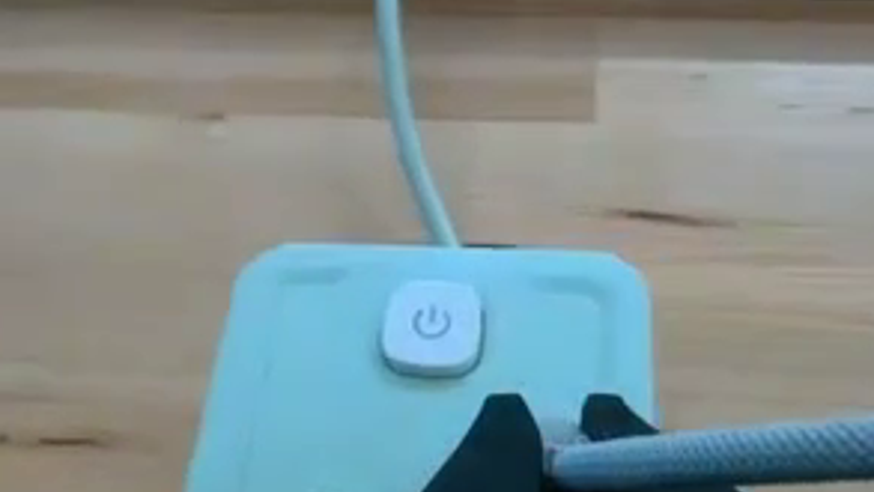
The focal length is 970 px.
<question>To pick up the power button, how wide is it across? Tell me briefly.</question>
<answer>1.5 centimetres wide.</answer>
